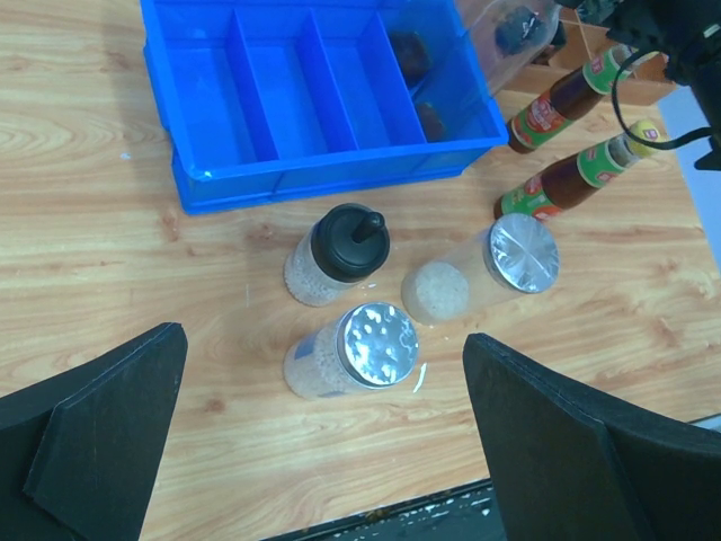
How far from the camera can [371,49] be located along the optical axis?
22.23 inches

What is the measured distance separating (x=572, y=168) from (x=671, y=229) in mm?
343

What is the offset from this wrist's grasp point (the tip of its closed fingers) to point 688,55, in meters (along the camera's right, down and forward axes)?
(0.209, -0.149, 0.158)

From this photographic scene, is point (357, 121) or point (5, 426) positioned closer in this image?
point (5, 426)

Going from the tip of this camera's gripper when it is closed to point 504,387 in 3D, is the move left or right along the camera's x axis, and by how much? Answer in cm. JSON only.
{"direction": "right", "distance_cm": 4.5}

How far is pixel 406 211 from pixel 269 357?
230 mm

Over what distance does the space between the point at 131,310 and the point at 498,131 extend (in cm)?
41.3

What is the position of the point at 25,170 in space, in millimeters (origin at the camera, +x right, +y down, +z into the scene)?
(-294, -88, 403)

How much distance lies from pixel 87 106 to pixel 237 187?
170 mm

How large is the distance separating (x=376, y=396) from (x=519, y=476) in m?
0.382

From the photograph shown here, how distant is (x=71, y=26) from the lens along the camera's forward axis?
45.7 cm

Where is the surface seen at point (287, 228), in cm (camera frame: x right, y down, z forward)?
(-7.5, -4.3, 49.2)

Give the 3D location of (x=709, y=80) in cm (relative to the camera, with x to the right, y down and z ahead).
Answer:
(20.2, -11.0, 29.7)

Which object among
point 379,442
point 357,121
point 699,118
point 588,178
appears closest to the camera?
point 379,442

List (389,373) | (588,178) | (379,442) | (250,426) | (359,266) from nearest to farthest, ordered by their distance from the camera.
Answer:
1. (389,373)
2. (359,266)
3. (250,426)
4. (379,442)
5. (588,178)

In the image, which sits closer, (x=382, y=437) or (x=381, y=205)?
(x=382, y=437)

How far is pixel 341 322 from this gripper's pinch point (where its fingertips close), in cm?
18.6

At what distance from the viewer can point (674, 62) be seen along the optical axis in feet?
1.049

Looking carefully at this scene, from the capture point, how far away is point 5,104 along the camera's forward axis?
41.1 cm

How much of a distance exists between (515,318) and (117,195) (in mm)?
446

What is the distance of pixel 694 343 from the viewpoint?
694 mm

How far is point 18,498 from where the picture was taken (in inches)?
2.59

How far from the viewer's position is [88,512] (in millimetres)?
86

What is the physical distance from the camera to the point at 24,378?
360 millimetres

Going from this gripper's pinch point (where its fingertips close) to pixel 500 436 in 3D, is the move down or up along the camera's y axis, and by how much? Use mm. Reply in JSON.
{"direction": "down", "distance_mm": 20}

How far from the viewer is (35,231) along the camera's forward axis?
39.3 cm

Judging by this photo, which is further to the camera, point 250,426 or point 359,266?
point 250,426
